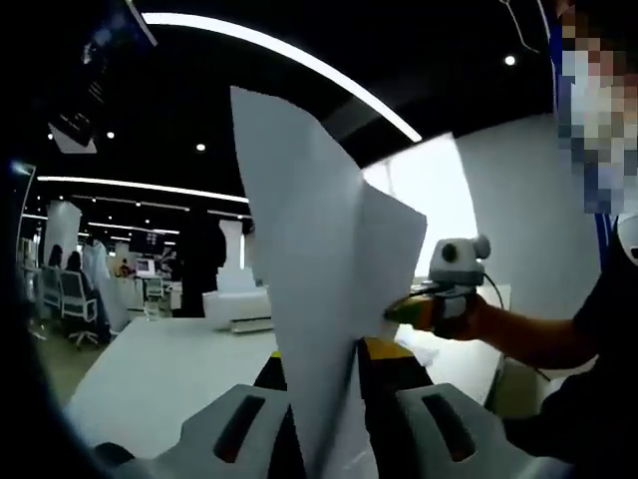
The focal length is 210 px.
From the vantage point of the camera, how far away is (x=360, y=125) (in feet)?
8.001

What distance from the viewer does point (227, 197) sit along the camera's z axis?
376.0cm

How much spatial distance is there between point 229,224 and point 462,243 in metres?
6.077

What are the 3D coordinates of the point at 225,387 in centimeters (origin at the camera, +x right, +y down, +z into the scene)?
(-22.6, 29.7, 30.2)

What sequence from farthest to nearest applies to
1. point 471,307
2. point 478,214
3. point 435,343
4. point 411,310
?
point 478,214 > point 435,343 > point 471,307 > point 411,310

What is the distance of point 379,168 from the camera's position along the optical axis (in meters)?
3.159

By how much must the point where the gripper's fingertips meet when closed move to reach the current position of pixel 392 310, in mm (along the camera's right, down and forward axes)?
(52, 13, 54)

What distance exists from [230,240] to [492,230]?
5858 millimetres

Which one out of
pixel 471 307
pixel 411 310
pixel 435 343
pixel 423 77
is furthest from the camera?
pixel 423 77

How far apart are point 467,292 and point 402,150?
3.100 metres

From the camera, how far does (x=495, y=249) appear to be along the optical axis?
1.827m

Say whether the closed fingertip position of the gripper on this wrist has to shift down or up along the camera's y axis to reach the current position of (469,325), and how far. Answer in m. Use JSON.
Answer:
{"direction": "down", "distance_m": 0.068}

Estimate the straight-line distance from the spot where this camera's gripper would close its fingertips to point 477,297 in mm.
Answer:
228

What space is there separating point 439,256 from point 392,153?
3.137 m

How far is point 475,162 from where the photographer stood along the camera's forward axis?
2.041m

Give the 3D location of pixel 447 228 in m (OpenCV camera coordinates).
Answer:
(1.325, -0.151, 2.309)

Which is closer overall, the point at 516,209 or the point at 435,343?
the point at 435,343

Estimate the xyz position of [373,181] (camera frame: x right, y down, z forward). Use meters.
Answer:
(0.564, -0.941, 3.220)

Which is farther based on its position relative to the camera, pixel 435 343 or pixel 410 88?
pixel 410 88

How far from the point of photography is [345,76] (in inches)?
53.59

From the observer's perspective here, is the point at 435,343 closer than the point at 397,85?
Yes

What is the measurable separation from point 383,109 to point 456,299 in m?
2.104

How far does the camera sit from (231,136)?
7.909ft

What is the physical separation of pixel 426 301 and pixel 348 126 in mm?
2744

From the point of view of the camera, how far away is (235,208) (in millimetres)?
5054

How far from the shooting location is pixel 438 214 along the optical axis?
2.405 meters

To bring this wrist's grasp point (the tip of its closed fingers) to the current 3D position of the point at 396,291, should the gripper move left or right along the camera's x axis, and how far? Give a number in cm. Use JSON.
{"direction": "right", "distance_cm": 5.7}
